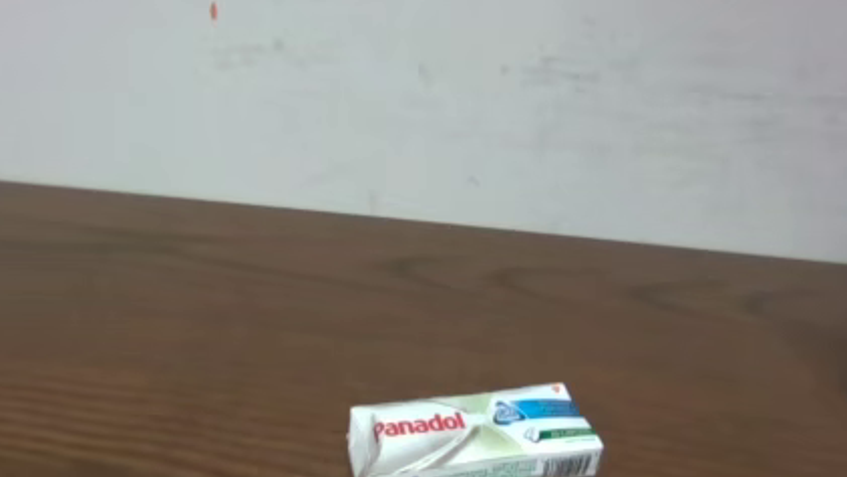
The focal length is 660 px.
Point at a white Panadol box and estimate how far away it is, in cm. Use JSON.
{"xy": [437, 447], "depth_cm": 31.8}
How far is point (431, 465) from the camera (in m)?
0.314
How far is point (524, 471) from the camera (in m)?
0.326
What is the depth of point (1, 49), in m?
0.560
